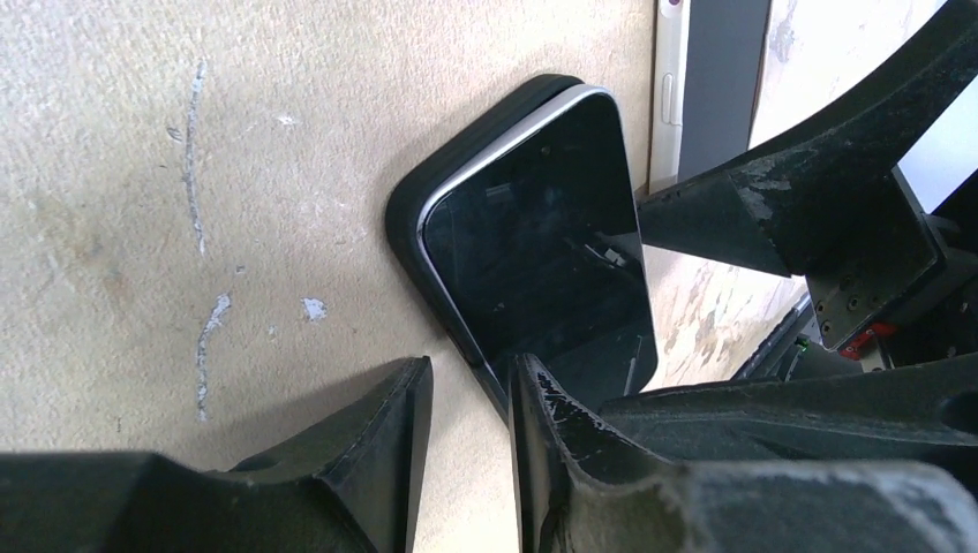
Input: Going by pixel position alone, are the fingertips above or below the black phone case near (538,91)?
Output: below
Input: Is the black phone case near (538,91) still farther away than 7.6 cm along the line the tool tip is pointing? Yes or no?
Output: no
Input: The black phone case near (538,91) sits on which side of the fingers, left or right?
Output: right
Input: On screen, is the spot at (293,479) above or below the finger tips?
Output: below
